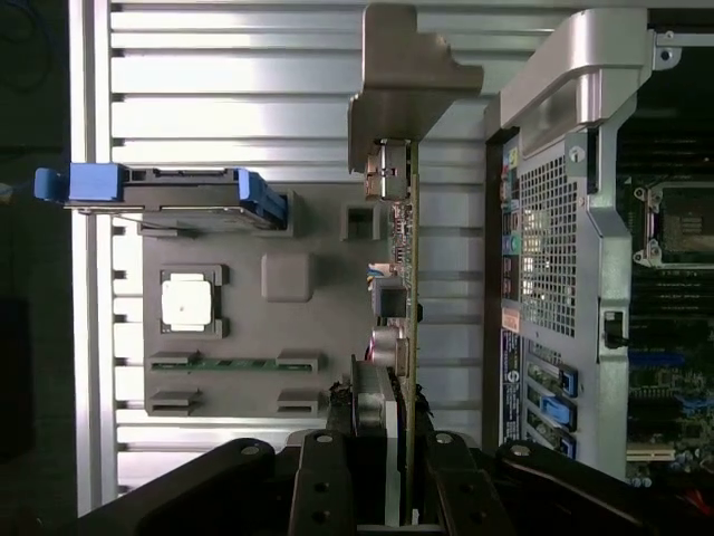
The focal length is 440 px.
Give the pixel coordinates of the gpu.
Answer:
(408, 279)

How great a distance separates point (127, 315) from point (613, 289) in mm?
387

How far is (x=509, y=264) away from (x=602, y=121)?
15.0 cm

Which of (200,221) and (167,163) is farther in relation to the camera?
(167,163)

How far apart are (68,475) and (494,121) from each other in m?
1.556

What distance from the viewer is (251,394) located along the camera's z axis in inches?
15.52

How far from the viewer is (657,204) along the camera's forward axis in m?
0.376

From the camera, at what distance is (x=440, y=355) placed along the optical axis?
40.0 cm

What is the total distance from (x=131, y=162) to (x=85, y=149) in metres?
0.042

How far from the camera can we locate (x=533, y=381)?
356mm

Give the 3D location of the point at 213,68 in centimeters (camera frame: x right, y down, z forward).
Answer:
(-12.9, -18.5, 39.4)

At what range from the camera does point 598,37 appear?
0.227 m

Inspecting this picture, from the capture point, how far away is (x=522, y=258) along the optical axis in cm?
33.6

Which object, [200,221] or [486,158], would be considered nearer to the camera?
[200,221]

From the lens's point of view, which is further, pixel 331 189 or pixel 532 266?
pixel 331 189

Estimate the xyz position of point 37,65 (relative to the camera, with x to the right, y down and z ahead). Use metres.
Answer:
(-0.957, -0.624, 1.305)

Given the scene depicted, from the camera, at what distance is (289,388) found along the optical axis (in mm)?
394

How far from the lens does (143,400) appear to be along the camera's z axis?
15.92 inches
